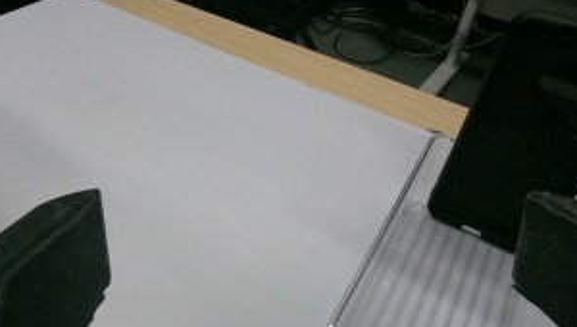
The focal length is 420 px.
Relative to the camera, the spot at pixel 264,281 sits at a depth of 11.3 inches.
The range from the camera to the spot at pixel 235,206 is 13.1 inches.
The camera sees the spot at pixel 0,145 at a depth of 14.4 inches.
Going straight from the spot at pixel 0,145 to the spot at pixel 260,279 covers 10.6 inches.
Of the two, the spot at pixel 150,18 and the spot at pixel 260,279, the farther is the spot at pixel 150,18.
Looking through the camera, the spot at pixel 352,212 is about 13.2 inches away.
